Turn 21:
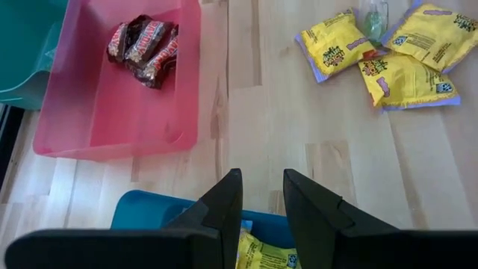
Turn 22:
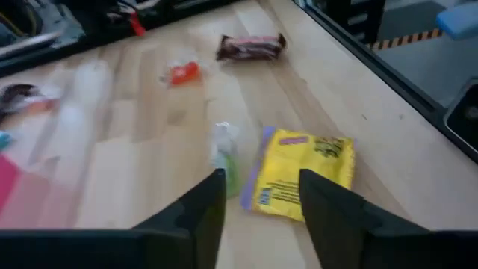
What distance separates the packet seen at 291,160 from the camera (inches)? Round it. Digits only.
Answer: 7
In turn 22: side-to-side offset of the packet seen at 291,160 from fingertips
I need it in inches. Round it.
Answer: right by 1
